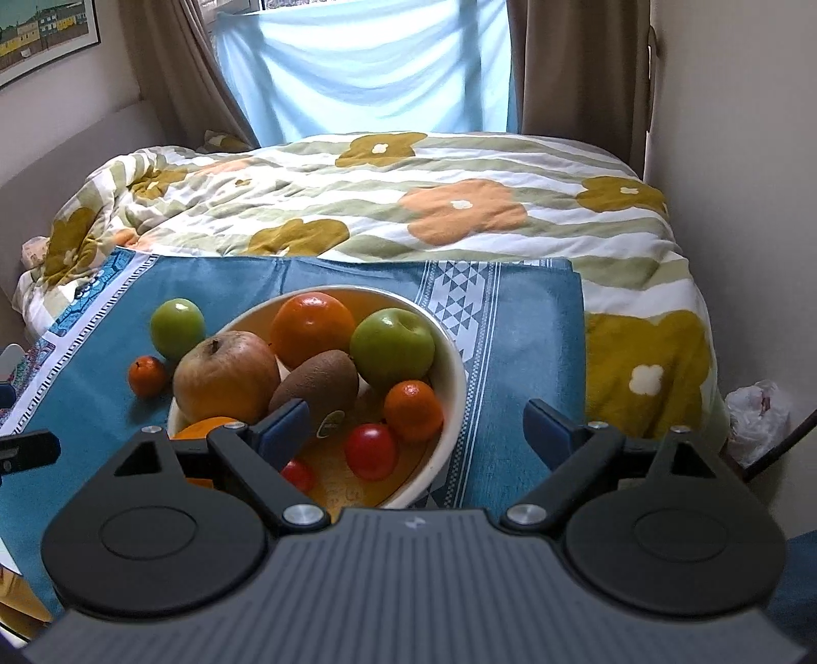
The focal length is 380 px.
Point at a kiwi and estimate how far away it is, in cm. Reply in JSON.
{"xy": [327, 381], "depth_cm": 21.4}
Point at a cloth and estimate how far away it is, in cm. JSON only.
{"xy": [353, 65], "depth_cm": 135.0}
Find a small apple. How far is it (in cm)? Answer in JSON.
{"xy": [177, 324], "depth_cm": 28.4}
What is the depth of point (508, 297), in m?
0.32
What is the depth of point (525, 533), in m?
0.05
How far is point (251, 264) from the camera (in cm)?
41.1
